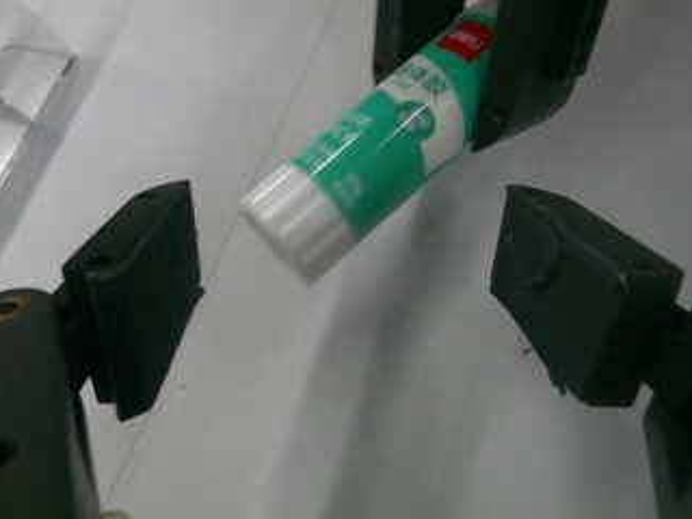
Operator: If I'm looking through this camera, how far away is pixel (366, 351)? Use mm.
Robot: 138 mm
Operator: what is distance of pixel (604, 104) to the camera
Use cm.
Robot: 14.7 cm
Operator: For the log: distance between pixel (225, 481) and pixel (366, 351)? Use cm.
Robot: 5.6 cm
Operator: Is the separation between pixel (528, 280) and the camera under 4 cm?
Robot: no
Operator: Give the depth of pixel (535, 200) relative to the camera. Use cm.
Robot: 9.8 cm
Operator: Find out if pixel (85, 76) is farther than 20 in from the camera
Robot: no
